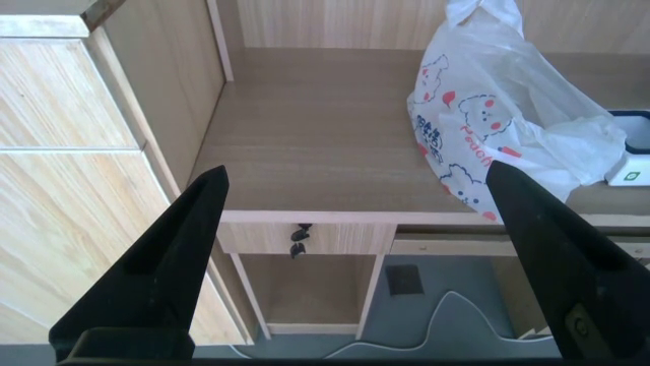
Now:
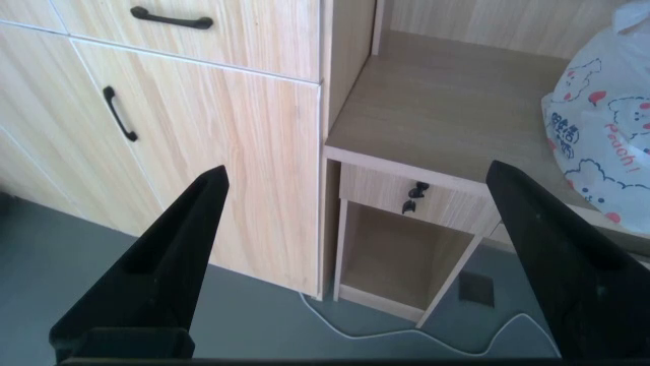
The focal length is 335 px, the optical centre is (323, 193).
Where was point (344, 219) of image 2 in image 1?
[242, 269]
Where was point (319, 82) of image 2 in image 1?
[140, 147]
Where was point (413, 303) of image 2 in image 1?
[346, 320]
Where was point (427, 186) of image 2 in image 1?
[309, 225]
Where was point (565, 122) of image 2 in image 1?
[428, 125]
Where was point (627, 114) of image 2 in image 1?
[476, 114]
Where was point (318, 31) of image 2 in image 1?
[107, 92]
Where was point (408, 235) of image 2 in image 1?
hidden
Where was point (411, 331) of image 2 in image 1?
[353, 345]
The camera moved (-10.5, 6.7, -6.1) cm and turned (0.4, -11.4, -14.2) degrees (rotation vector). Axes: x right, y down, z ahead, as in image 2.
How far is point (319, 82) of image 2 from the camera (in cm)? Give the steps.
Same point in image 1: (140, 147)
Lens distortion: small
With the camera's turn undone = (140, 147) rotated by (-0.4, 11.4, 14.2) degrees = (233, 121)
Shift in x = 233 - 319 = -86 px
Pixels from centre = 233 - 323 = -90 px
Depth = (focal length · move right - pixels from centre · move ahead) / shift = (335 · (-10.5) - (-90) · (-6.1)) / (-86) = (-3517.5 - 549) / (-86) = -4066.5 / (-86) = 47.3 cm
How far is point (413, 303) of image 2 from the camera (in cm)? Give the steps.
Same point in image 1: (346, 320)
Lens distortion: small
With the camera's turn undone = (346, 320) rotated by (-0.4, 11.4, 14.2) degrees = (381, 336)
Shift in y = 336 - 303 = 33 px
Pixels from centre = 336 - 193 = 143 px
Depth = (focal length · move down - pixels from centre · move ahead) / shift = (335 · 6.7 - 143 · (-6.1)) / 33 = (2244.5 - (-872.3)) / 33 = 3116.8 / 33 = 94.4 cm
